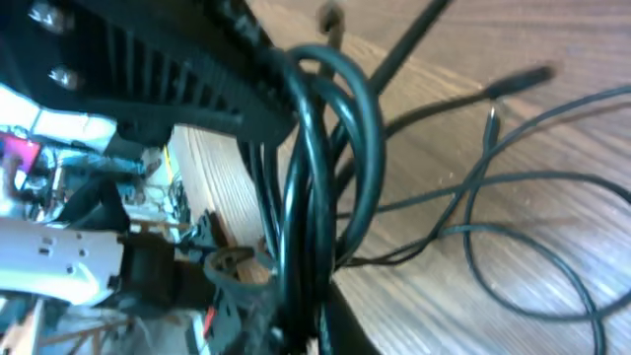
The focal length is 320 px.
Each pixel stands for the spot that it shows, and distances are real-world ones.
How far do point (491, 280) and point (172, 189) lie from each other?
2.889 metres

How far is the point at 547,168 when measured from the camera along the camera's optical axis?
24.0cm

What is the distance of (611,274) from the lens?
198 mm

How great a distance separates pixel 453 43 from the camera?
33.7 cm

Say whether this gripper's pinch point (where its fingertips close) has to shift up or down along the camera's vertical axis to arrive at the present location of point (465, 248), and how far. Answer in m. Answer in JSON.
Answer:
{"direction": "down", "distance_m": 0.025}

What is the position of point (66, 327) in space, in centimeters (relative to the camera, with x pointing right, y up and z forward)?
(-186.2, -114.8, 239.3)

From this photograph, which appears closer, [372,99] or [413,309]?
[372,99]

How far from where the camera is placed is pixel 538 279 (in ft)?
0.725

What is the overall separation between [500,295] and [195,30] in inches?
10.25

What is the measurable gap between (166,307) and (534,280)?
364 millimetres

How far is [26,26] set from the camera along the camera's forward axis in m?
0.074

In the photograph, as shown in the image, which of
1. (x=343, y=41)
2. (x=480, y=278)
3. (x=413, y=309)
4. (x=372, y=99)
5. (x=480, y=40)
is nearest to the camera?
(x=372, y=99)

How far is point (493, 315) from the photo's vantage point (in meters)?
0.233

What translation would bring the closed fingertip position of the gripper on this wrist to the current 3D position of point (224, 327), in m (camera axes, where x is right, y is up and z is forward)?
(-0.112, -0.157, 0.307)

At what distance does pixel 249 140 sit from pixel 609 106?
26.6cm

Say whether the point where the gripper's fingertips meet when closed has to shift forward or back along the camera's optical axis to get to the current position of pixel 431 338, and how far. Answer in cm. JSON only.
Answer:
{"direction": "forward", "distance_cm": 16.2}

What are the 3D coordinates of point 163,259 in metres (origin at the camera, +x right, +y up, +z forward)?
(-0.172, -0.096, 0.365)

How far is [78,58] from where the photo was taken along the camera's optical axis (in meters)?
0.083

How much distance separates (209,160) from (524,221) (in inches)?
22.17

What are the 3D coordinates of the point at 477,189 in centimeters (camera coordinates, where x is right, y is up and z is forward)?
(13.9, -1.2, 27.0)

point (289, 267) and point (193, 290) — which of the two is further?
point (193, 290)

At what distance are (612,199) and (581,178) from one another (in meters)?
0.022

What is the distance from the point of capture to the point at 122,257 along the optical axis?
331 mm

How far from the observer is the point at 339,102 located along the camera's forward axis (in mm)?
79

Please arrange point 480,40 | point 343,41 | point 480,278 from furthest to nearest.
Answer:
point 343,41 → point 480,40 → point 480,278

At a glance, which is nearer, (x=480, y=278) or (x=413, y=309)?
(x=480, y=278)

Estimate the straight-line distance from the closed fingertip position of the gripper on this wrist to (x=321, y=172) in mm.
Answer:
41
